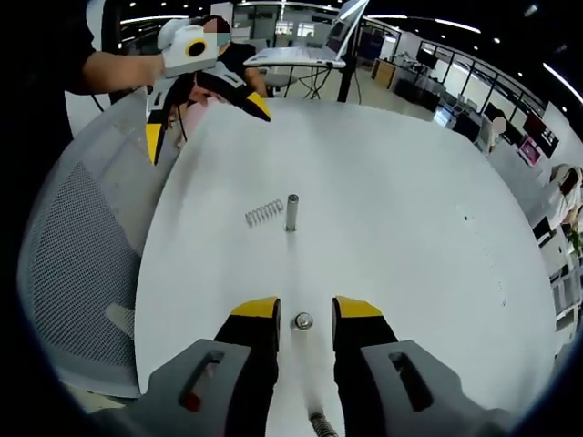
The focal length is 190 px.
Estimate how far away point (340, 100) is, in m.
0.640
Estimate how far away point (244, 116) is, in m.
0.428
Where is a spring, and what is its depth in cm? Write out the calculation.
Pixel: (260, 214)
Edges: (247, 221), (281, 203)
Apparent span = √((281 - 247)² + (221 - 203)²) = 38 px
True span ≈ 5.3 cm
Distance = focal length · true span / apparent span = 190 · 5.3 / 38 = 26.5 cm
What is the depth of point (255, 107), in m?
0.223
